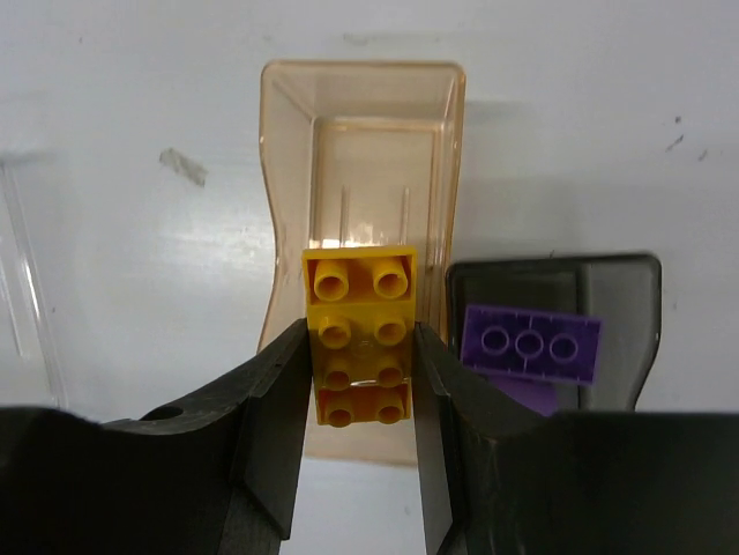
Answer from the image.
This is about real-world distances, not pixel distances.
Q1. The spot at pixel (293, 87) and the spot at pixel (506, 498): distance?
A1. about 7.1 in

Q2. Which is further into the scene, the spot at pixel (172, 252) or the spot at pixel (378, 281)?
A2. the spot at pixel (172, 252)

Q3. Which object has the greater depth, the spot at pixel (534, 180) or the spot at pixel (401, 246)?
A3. the spot at pixel (534, 180)

